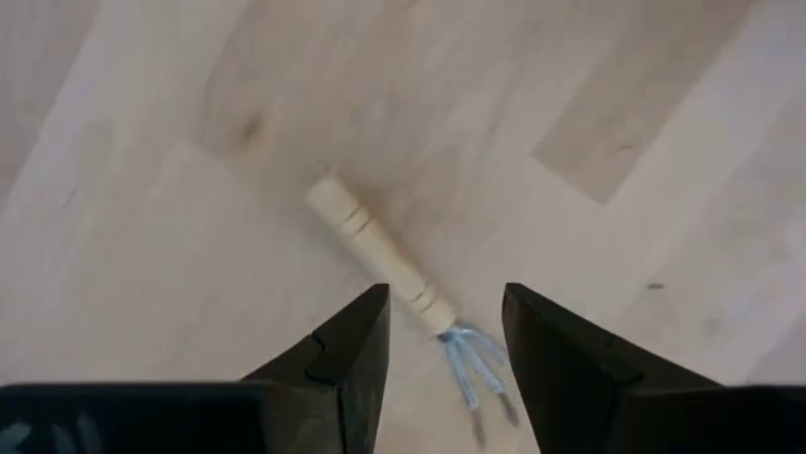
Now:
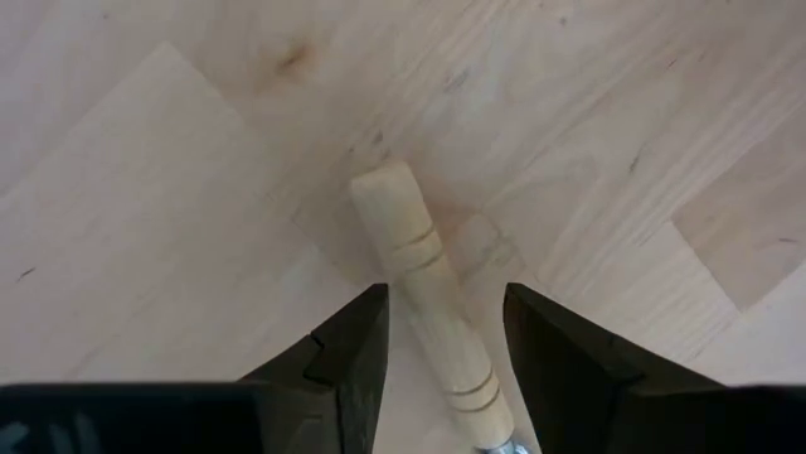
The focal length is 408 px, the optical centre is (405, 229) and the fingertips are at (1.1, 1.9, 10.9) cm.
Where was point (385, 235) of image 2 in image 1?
[331, 219]
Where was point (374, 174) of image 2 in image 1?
[318, 185]
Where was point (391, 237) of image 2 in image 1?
[334, 219]
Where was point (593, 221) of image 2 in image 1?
[476, 170]
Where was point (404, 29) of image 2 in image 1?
[322, 80]
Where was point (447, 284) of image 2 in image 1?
[382, 241]
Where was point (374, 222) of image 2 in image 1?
[326, 213]
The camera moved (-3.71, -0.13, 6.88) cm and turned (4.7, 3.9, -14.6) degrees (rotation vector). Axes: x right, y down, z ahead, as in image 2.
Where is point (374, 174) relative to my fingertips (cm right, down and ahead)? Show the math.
Same point in image 1: (318, 185)
Lens distortion: small
Without the rotation = (318, 185) rotated by (-4.7, -3.9, 14.6) degrees = (299, 194)
Shift in x = 299 − 374 = -75 px
Pixels from centre = 299 − 405 = -106 px
Depth = (focal length × move right − pixels from centre × move ahead) ÷ shift = (408 × (-3.71) − (-106) × 6.88) ÷ (-75) = (-1513.68 − (-729.28)) ÷ (-75) = -784.4 ÷ (-75) = 10.5 cm
Right of the camera = (x − centre x) × depth ÷ focal length = (374 − 405) × 10.5 ÷ 408 = -0.8 cm
Down from the camera = (y − centre y) × depth ÷ focal length = (174 − 229) × 10.5 ÷ 408 = -1.4 cm
Offset = (right, down, depth) − fingertips = (-0.8, -1.4, 10.5) − (1.1, 1.9, 10.9) = (-1.9, -3.3, -0.4) cm
Between the fingers? no
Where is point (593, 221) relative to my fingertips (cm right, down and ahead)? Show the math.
Same point in image 1: (476, 170)
Lens distortion: small
Without the rotation = (476, 170) rotated by (-4.7, -3.9, 14.6) degrees = (456, 220)
Shift in x = 456 − 593 = -137 px
Pixels from centre = 456 − 405 = 51 px
Depth = (focal length × move right − pixels from centre × move ahead) ÷ shift = (408 × (-3.71) − 51 × 6.88) ÷ (-137) = (-1513.68 − 350.88) ÷ (-137) = -1864.56 ÷ (-137) = 13.6 cm
Right of the camera = (x − centre x) × depth ÷ focal length = (593 − 405) × 13.6 ÷ 408 = 6.3 cm
Down from the camera = (y − centre y) × depth ÷ focal length = (221 − 229) × 13.6 ÷ 408 = -0.3 cm
Offset = (right, down, depth) − fingertips = (6.3, -0.3, 13.6) − (1.1, 1.9, 10.9) = (5.2, -2.2, 2.7) cm
Between the fingers? no
